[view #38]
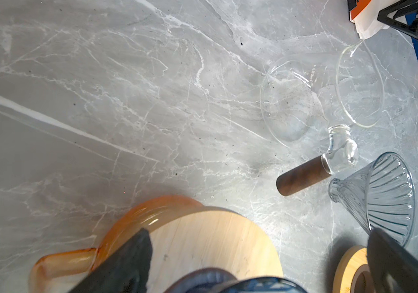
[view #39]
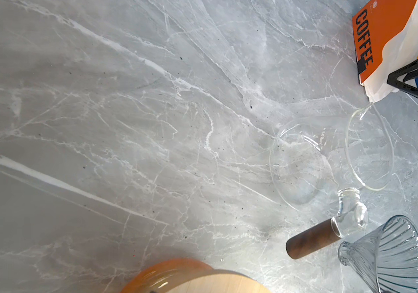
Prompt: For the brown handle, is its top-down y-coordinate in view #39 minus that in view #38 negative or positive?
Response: positive

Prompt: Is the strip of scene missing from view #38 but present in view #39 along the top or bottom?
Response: top

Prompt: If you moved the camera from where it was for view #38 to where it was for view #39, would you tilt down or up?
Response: up

